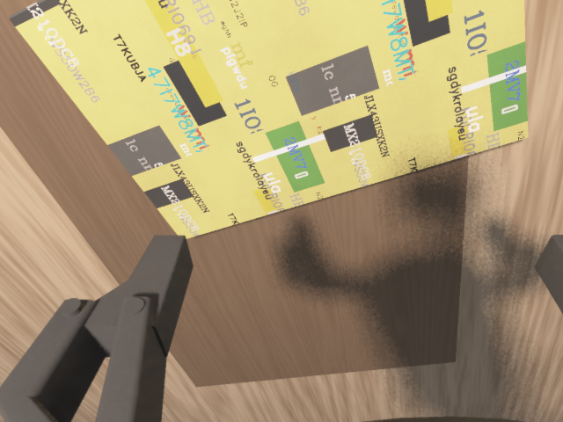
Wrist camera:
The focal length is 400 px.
Query: What distance separates pixel (305, 288) from the camera?
Result: Approximately 337 mm.
Query: I want to know how far the book located at (283, 92) is from the camera.
Result: It's about 212 mm away.
Query: Depth to pixel (193, 69), please.
Result: Maybe 206 mm.
